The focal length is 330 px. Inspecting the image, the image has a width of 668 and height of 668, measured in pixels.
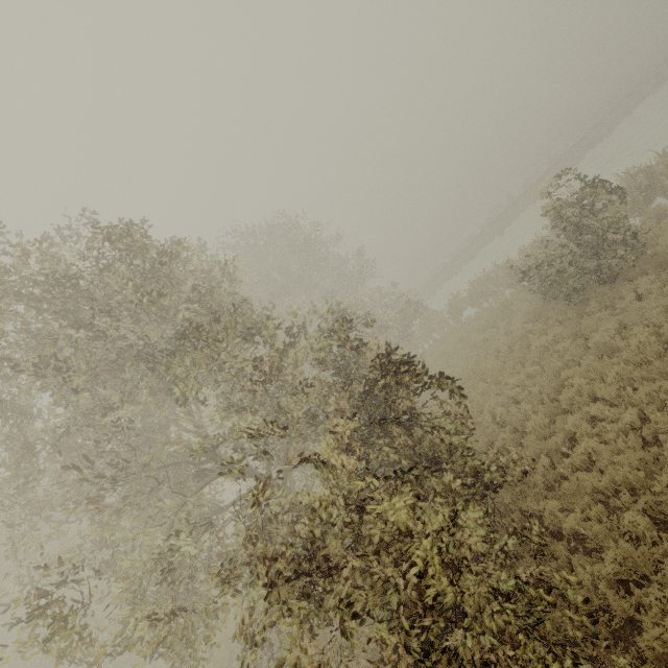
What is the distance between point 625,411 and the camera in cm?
815

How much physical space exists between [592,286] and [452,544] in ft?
42.2

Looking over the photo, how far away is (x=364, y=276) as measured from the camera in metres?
25.5

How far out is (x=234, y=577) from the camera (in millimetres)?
4918

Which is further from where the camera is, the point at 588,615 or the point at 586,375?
the point at 586,375

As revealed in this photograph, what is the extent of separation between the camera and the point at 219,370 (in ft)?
21.5

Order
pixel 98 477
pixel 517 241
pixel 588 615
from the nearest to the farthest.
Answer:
pixel 588 615 → pixel 98 477 → pixel 517 241

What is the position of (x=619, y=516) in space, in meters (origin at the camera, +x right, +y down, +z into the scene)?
(5.61, 3.58, 6.56)

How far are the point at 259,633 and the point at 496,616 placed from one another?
9.28 feet

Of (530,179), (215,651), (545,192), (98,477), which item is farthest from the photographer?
(530,179)

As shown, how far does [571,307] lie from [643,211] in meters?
5.34

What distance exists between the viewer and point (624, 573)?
5.58m

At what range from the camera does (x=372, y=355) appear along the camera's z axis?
333 inches

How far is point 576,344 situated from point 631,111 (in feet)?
114

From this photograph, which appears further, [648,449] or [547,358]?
[547,358]

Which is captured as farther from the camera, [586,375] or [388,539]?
[586,375]

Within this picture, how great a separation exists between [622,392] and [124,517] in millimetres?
12657

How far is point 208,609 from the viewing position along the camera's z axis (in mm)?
5133

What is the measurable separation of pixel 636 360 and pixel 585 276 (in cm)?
491
